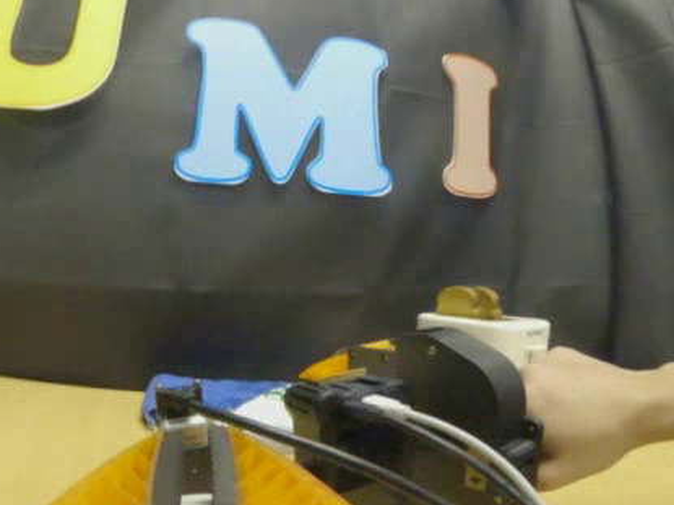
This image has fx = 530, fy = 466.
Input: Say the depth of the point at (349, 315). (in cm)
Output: The point at (349, 315) sits about 89.8 centimeters away.
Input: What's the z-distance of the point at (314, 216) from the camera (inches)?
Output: It's 34.2 inches away.
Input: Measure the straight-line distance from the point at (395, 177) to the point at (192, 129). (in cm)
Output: I'd say 37.4 centimeters.
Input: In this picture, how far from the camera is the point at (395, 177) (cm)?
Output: It's roughly 93.2 centimeters from the lens.
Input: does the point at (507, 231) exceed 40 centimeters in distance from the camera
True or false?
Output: True
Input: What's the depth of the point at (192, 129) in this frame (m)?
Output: Close to 0.797 meters.
